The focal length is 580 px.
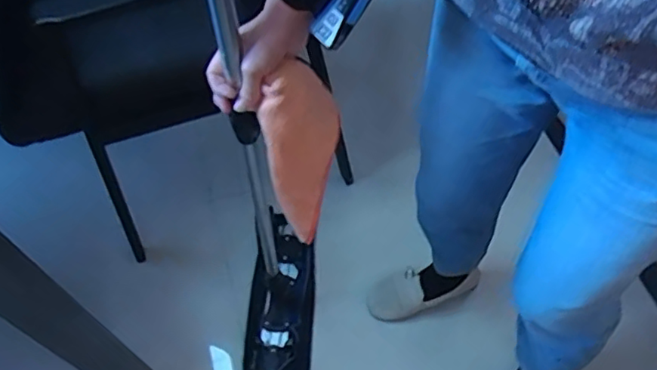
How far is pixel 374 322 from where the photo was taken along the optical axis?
4.119 ft

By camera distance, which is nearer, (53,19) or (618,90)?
(618,90)

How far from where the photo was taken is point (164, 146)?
128.6 cm

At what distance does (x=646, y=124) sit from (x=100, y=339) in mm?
981

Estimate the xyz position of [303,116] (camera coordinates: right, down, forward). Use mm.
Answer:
(-31, -83, 695)

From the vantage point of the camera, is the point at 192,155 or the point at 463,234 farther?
the point at 192,155

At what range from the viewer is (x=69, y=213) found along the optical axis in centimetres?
123.1

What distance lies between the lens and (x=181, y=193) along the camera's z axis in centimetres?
144.5

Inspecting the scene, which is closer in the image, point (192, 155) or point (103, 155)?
point (103, 155)

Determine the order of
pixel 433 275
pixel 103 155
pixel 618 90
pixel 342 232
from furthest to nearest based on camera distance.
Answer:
pixel 342 232 > pixel 433 275 > pixel 103 155 > pixel 618 90

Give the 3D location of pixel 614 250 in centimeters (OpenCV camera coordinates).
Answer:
(30.2, 6.9, 60.9)

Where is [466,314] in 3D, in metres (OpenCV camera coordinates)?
(0.309, 0.290, 1.289)

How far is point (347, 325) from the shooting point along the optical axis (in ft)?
4.07

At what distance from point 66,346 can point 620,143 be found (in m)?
0.93

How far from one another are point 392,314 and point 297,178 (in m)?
0.64

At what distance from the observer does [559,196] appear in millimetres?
670

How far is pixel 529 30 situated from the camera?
1.104 ft

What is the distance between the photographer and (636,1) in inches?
10.42

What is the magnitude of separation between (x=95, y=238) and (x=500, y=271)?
0.91m

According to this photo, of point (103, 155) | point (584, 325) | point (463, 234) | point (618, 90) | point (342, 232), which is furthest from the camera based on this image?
point (342, 232)

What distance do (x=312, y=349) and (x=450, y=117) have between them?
26.51 inches

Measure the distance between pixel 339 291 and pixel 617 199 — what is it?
2.525 ft

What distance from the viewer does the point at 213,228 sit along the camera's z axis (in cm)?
159.6
